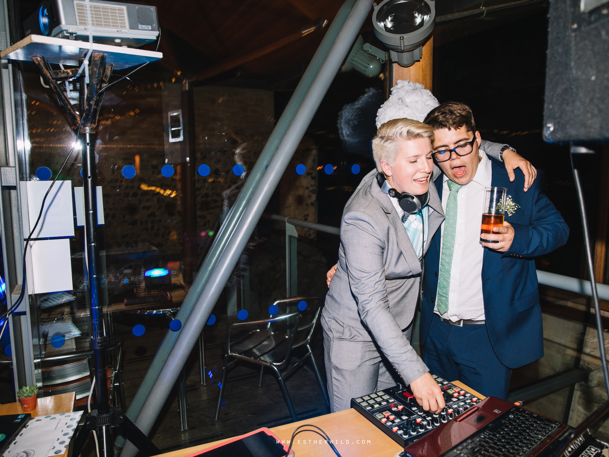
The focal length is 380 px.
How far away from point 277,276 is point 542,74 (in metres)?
3.38

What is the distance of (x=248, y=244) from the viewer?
3.89m

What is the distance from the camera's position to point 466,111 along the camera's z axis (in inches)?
62.0

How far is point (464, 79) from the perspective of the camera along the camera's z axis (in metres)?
4.15

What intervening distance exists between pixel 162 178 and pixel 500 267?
2548mm

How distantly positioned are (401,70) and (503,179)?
927 millimetres

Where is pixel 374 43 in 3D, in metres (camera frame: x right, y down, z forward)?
(0.52, -1.37, 2.80)

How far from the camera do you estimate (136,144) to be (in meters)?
2.82

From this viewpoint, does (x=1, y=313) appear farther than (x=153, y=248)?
No

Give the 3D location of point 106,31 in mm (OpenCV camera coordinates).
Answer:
(-690, -687, 1353)

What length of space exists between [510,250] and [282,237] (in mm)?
2991

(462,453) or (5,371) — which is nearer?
(462,453)

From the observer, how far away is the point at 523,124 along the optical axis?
391cm

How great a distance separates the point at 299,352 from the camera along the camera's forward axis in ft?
11.9

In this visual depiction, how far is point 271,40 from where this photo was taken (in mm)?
3586

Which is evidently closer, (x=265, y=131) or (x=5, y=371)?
(x=5, y=371)

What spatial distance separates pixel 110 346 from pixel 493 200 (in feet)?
7.89

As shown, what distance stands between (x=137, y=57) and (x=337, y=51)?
3.61ft

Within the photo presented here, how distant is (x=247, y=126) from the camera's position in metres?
3.67

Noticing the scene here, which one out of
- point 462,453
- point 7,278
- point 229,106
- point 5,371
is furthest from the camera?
point 229,106

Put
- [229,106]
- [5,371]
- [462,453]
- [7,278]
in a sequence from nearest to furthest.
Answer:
1. [462,453]
2. [7,278]
3. [5,371]
4. [229,106]

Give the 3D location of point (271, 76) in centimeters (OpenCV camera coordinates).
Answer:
(-32, -151, 379)

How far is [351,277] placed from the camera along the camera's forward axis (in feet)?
4.42
